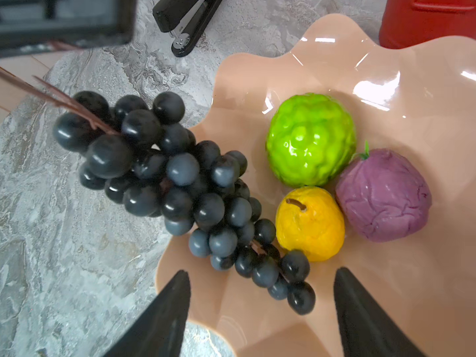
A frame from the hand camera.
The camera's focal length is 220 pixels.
**Question:** Between the yellow fruit located at 308,222 and the black stapler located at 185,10, which sits farther from the robot's fingertips?
A. the black stapler
B. the yellow fruit
**Answer:** A

**Question:** Based on the photo, which is farther from the gripper's fingertips: the fruit bowl located at 452,279 or the bumpy green fruit located at 311,144?
A. the bumpy green fruit
B. the fruit bowl
**Answer:** B

